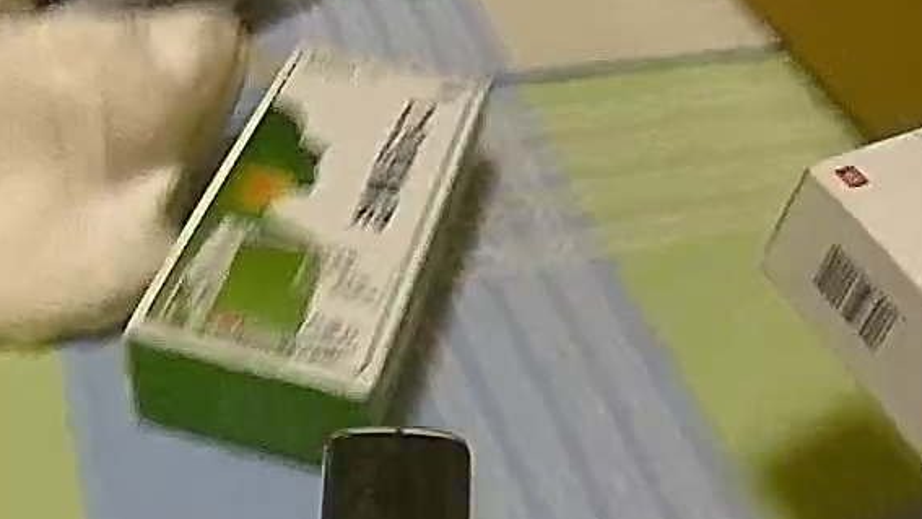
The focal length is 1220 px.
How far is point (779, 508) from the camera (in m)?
0.27
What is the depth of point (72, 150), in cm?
28.5
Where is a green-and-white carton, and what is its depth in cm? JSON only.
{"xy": [277, 324], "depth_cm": 25.9}
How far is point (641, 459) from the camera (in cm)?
28.0
